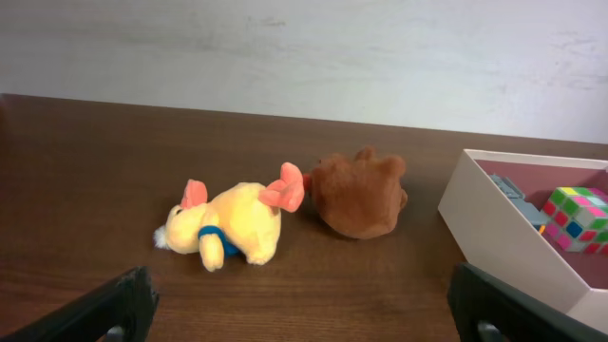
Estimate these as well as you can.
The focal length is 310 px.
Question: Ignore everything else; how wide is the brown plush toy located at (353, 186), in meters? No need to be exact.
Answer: 0.10 m.

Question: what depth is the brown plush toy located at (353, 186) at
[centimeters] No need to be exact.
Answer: 33 cm.

